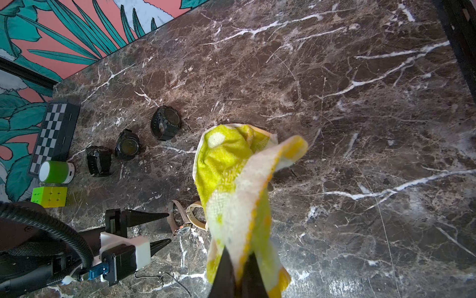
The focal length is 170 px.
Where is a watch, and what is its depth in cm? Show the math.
Location: (181, 230)
Edges: (168, 201), (184, 233)
Apparent size = sqrt((184 - 168)^2 + (233 - 201)^2) = 36 px
True size: about 7.6 cm
Distance from the camera = focal length * true size / apparent size = 170 * 7.6 / 36 = 35.9 cm
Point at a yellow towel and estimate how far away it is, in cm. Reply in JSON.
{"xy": [227, 152], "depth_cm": 30.9}
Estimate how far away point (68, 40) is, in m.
0.535
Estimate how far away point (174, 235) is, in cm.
35.2
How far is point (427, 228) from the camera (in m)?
0.220
